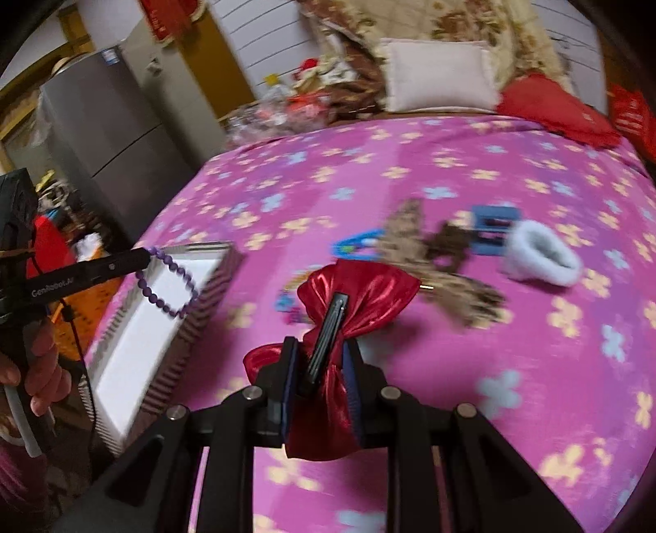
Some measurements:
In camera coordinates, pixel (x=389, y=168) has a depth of thirty-eight centimetres.
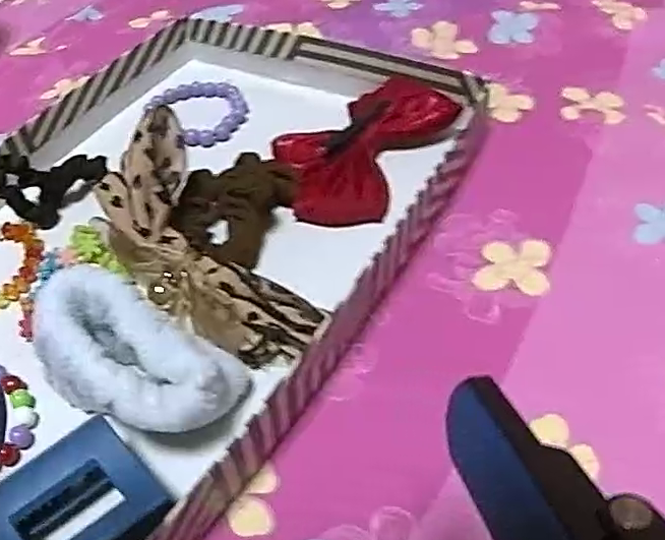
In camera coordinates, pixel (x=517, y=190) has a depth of thirty-two centimetres.
